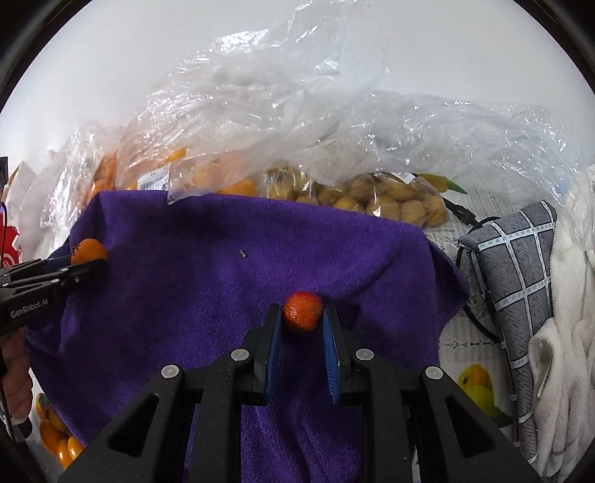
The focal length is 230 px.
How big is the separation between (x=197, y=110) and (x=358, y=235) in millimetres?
185

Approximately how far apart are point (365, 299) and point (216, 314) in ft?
0.306

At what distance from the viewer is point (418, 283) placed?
115mm

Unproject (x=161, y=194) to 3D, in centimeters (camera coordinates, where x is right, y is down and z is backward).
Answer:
(-11.9, -5.0, -16.3)

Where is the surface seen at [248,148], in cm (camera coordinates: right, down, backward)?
(-4.0, -7.8, -15.6)

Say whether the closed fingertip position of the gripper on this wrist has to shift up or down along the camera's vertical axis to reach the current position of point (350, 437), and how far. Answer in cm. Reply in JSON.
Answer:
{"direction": "down", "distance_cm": 5.7}

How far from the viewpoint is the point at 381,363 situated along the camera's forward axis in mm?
71

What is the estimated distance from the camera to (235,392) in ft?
0.197

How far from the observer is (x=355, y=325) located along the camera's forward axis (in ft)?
0.407

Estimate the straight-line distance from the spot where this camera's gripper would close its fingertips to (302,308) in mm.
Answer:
21

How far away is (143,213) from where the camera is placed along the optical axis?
0.172 metres

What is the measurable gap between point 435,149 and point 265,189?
121 millimetres

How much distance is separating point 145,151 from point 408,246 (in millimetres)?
248

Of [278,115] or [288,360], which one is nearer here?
[288,360]

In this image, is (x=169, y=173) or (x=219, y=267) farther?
(x=169, y=173)

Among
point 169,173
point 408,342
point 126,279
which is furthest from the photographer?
point 169,173

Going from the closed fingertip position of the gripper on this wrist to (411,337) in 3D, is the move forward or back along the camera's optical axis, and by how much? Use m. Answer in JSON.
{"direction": "back", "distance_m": 0.028}

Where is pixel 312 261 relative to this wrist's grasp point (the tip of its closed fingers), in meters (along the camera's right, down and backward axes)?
(0.006, -0.032, -0.015)

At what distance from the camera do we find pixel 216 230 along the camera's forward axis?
0.537 ft

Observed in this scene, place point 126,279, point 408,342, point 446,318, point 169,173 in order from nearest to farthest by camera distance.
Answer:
point 408,342
point 446,318
point 126,279
point 169,173

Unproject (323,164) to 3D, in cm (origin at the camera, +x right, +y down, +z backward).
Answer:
(1.3, -5.7, -13.8)

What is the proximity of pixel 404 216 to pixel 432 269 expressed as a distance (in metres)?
0.061

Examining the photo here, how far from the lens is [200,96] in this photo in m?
0.166

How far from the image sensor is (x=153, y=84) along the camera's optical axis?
0.171 metres

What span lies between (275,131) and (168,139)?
11.4cm

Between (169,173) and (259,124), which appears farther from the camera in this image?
(169,173)

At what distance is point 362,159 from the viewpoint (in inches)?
4.44
